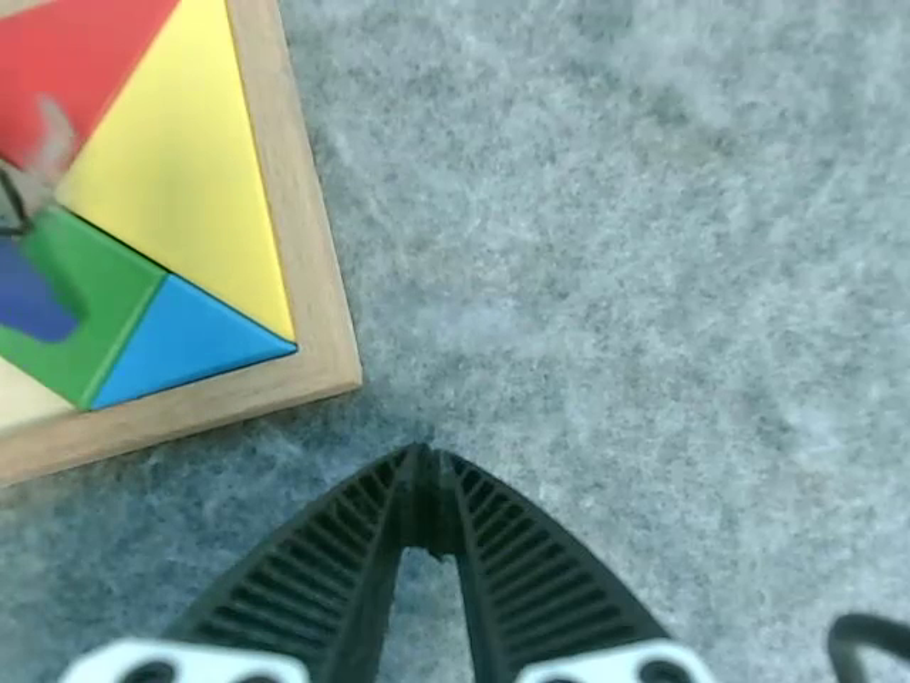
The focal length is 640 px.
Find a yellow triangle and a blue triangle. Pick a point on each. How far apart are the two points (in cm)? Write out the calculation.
Yellow triangle: at (165, 177), depth ≈ 14.1 cm
Blue triangle: at (188, 340), depth ≈ 13.6 cm
Difference across the image ≈ 3.7 cm
Depth difference = 14.1 - 13.6 = 0.5 cm
Total distance = sqrt(difference across the image^2 + depth difference^2) = sqrt(3.7^2 + 0.5^2) = 3.7 cm
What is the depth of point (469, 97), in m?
0.145
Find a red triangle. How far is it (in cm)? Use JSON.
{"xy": [71, 50], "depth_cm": 15.0}
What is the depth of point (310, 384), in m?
0.132
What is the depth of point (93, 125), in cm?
14.6
